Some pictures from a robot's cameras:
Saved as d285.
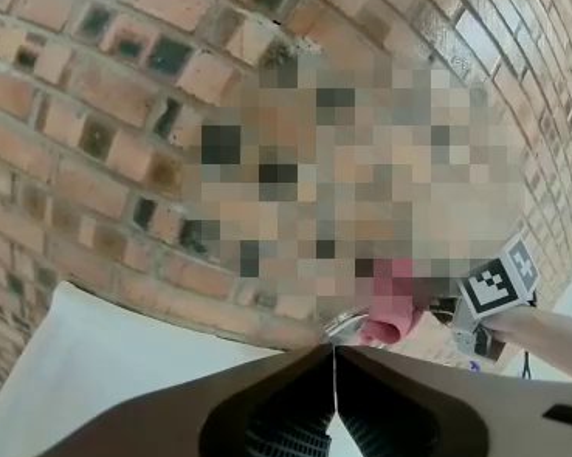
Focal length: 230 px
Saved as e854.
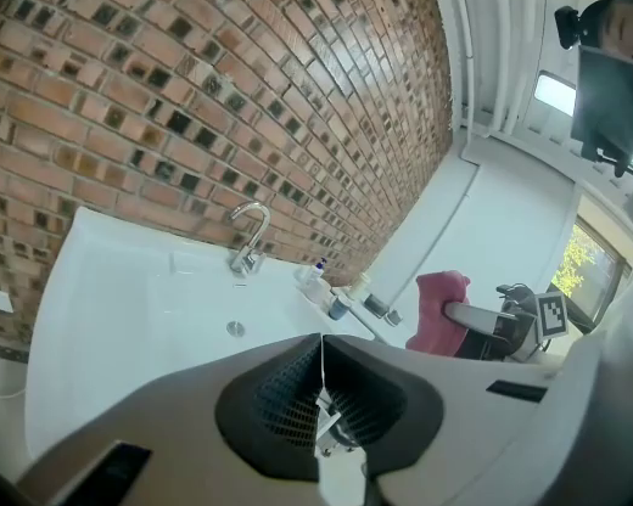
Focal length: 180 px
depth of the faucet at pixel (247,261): 620 millimetres.
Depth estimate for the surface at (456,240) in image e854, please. 1398 millimetres.
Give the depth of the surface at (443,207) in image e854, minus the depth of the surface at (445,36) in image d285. 1248 millimetres.
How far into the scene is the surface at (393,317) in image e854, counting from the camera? 1312 millimetres.
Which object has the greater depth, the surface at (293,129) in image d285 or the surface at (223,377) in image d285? The surface at (293,129) in image d285.
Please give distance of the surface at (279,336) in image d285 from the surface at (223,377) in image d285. 363 millimetres.
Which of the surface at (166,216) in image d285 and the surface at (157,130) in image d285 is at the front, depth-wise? The surface at (157,130) in image d285.
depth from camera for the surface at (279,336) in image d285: 413 millimetres.
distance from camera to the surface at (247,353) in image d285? 401 millimetres.
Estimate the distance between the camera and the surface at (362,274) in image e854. 1203 millimetres.
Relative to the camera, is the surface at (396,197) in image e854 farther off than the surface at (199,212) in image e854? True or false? True.
